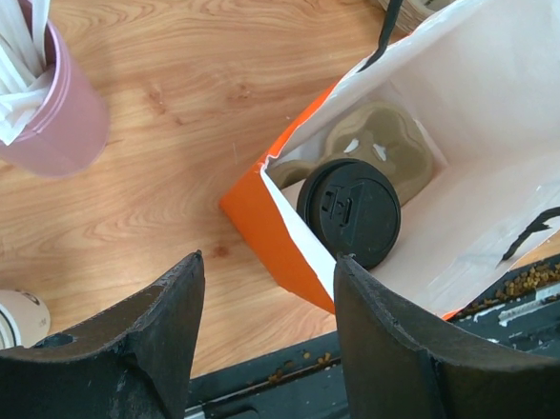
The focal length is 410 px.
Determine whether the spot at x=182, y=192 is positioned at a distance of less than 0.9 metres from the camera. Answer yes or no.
yes

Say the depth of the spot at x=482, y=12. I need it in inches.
around 10.7 inches

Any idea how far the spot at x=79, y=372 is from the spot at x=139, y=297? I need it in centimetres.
around 5.1 centimetres

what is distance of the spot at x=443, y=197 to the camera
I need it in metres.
around 0.365 metres

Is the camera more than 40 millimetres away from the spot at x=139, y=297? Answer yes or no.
yes

